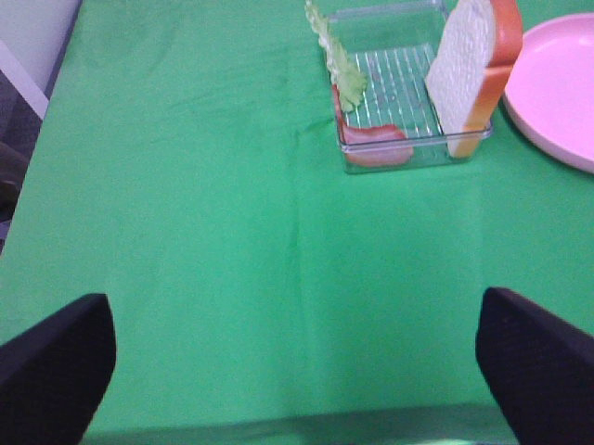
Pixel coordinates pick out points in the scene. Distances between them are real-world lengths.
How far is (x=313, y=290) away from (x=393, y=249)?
0.254 ft

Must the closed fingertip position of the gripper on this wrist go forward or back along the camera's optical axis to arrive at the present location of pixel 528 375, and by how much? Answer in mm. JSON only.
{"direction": "back", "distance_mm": 21}

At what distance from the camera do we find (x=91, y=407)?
0.354 ft

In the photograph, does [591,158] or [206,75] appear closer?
[591,158]

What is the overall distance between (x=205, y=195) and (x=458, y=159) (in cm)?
24.2

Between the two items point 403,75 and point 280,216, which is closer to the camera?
point 280,216

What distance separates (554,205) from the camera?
1.324 ft

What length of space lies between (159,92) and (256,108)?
118 mm

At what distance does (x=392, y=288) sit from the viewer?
37.6 cm

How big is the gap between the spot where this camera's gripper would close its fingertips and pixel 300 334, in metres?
0.254

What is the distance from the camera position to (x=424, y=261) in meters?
0.386

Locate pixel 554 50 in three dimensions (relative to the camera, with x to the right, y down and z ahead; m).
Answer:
(0.275, -0.161, 0.489)

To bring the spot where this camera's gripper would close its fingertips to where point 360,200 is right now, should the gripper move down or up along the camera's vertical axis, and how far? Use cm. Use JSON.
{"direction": "up", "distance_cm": 3.3}

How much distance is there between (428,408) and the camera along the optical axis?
0.330 meters

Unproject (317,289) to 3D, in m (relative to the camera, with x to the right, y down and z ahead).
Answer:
(0.019, 0.073, 0.382)

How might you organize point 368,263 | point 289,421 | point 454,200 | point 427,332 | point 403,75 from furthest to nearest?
point 403,75 > point 454,200 > point 368,263 > point 427,332 > point 289,421

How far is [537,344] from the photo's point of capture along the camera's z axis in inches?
3.78

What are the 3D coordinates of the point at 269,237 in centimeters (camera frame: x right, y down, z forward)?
(-2.3, 3.2, 41.1)

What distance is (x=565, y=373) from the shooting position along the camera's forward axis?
8.7cm

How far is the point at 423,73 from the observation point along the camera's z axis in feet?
1.649

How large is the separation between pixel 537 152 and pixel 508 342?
0.382m

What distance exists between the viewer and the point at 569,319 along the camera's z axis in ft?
1.155

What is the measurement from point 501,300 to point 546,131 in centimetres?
38.3

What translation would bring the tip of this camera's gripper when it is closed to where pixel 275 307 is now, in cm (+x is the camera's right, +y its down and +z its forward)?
(-1.6, 5.5, 25.7)

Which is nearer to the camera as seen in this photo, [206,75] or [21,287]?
[21,287]

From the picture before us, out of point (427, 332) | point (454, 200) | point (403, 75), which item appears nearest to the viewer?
point (427, 332)

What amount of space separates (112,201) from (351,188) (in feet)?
0.758
